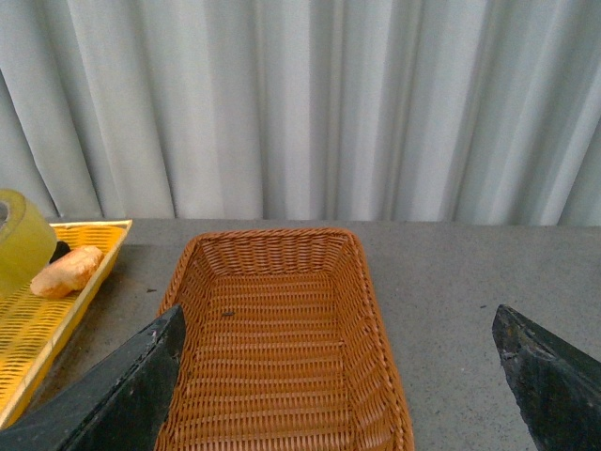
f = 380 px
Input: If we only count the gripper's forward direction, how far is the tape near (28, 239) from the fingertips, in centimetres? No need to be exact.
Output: 23 cm
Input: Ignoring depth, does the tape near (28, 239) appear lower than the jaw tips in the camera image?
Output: no
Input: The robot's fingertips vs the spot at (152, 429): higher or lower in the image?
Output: higher
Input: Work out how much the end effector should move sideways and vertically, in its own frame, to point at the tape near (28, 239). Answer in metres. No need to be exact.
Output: left 0.27 m, down 0.12 m
